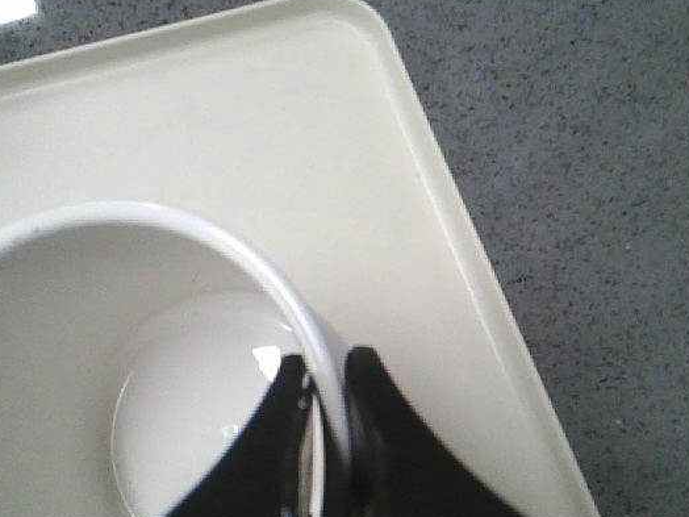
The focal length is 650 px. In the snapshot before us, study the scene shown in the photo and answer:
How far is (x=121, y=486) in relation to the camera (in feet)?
0.59

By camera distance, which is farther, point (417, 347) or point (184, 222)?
point (417, 347)

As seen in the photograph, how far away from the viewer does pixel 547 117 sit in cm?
31.8

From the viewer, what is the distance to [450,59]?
0.32m

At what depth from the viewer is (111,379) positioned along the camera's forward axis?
18.1 cm

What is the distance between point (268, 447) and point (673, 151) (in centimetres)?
29.7

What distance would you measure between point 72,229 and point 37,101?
0.685ft

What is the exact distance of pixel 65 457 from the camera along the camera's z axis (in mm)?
166

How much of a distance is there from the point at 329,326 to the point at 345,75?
12.4 cm

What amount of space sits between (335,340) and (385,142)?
0.10m

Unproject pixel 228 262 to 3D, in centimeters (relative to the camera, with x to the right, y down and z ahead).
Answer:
(-2.6, 0.1, 14.6)

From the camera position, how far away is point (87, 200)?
0.29m

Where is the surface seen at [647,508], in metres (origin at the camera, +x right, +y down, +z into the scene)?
(0.120, 0.099, 0.270)

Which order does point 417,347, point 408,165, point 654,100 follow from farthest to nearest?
1. point 654,100
2. point 408,165
3. point 417,347

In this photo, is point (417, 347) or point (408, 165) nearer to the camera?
point (417, 347)

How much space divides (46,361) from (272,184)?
15.5 centimetres

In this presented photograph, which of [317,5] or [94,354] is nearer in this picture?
[94,354]

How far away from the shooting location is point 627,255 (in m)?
0.30

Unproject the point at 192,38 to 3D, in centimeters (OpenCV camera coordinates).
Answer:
(-7.4, -10.7, 31.0)

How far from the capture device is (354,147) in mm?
303

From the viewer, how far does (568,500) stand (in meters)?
0.26

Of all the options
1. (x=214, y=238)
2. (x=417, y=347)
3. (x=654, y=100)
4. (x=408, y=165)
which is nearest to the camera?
(x=214, y=238)

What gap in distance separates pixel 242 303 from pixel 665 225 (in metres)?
0.22
